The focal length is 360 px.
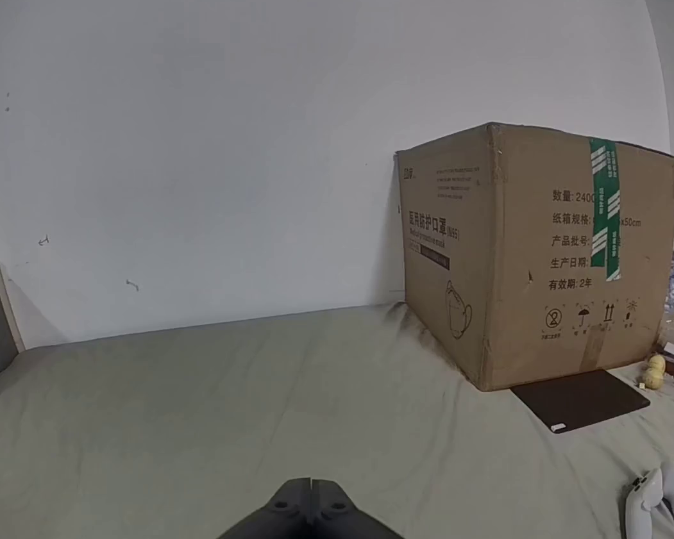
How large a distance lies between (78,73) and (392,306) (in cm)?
134.3

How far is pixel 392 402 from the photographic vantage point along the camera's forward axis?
25.01 inches

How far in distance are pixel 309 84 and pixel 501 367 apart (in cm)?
95.8

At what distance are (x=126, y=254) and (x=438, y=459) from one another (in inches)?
43.81

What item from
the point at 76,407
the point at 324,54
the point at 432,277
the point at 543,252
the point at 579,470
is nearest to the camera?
the point at 579,470

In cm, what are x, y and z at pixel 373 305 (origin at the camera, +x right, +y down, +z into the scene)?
(12.1, 11.7, 119.8)

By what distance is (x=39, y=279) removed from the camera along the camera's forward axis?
1053 millimetres

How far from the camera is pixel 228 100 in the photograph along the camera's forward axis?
1.04 metres

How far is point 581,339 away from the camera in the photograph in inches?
25.55

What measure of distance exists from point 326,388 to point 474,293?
35.1 centimetres

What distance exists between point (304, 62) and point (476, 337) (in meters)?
0.94

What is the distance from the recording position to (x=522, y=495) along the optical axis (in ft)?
1.25

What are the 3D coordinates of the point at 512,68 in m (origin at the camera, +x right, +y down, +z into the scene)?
(0.629, -0.739, 1.115)

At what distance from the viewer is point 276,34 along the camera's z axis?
1014 mm

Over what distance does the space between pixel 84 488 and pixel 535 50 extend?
1.78 m

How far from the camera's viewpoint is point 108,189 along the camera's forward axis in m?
1.04

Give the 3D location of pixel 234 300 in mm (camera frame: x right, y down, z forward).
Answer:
(-340, 100, 1176)

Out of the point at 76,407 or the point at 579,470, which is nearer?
the point at 579,470

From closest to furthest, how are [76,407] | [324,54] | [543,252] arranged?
[543,252], [76,407], [324,54]

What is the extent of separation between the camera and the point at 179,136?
41.12 inches

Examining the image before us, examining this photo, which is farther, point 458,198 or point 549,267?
point 458,198

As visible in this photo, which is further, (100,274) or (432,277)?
(100,274)

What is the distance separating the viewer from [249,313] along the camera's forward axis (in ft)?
3.91
